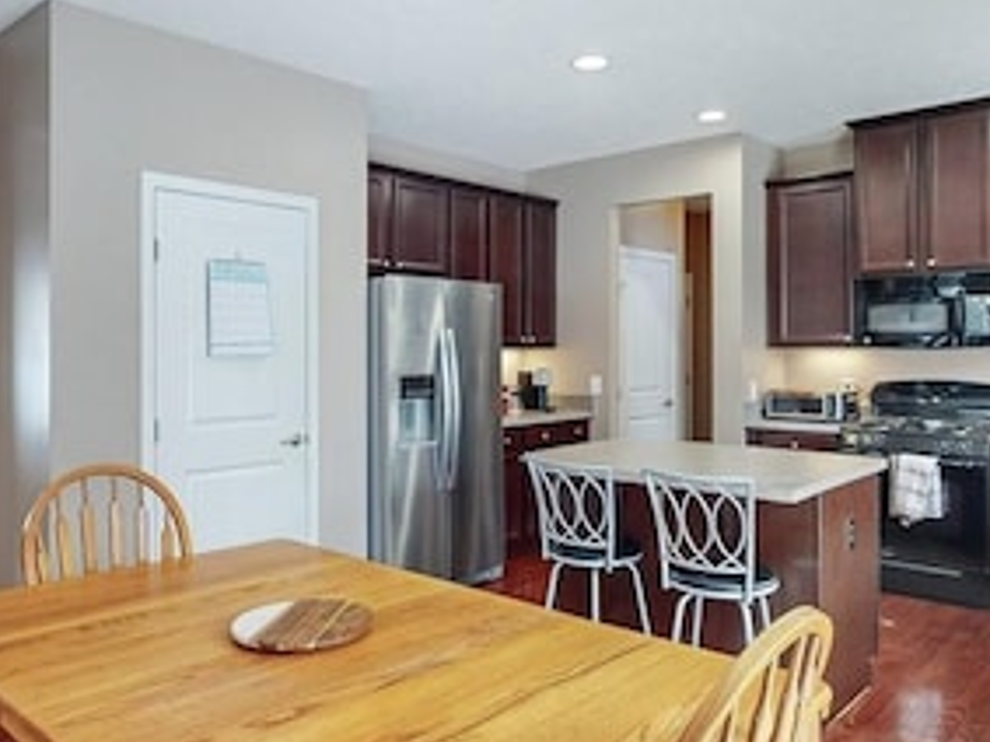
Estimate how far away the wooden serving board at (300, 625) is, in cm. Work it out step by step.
Opposite edges: (229, 633), (372, 619)
True span ≈ 26.9 cm
Apparent span = √((372 − 229)² + (633 − 619)²) = 144 px
Focal length ≈ 840 px
Depth = focal length × true span ÷ apparent span = 840 × 26.9 ÷ 144 = 156.9 cm
